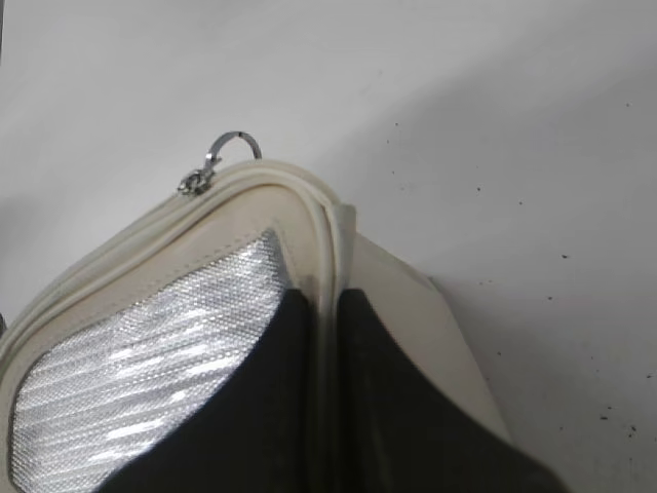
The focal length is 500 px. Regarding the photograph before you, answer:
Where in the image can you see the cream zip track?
[309,205]

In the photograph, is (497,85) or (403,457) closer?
(403,457)

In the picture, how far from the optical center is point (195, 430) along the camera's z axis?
0.07m

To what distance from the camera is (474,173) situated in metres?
0.23

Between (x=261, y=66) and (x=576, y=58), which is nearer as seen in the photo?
(x=576, y=58)

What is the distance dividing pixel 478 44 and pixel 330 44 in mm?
90

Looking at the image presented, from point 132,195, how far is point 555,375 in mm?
268

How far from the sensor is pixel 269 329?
3.85 inches

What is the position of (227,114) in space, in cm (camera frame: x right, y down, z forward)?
(-6.5, -7.2, 31.9)

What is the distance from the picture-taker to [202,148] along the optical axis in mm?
318

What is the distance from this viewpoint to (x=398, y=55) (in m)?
0.27

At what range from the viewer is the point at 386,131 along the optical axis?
0.26 metres

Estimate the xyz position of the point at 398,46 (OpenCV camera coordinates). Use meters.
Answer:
(0.037, -0.098, 0.274)

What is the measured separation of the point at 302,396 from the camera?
0.270 feet

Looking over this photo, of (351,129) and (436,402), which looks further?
(351,129)

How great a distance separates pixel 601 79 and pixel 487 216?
73 mm

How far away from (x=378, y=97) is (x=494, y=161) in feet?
0.25

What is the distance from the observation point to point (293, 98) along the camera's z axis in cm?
29.9
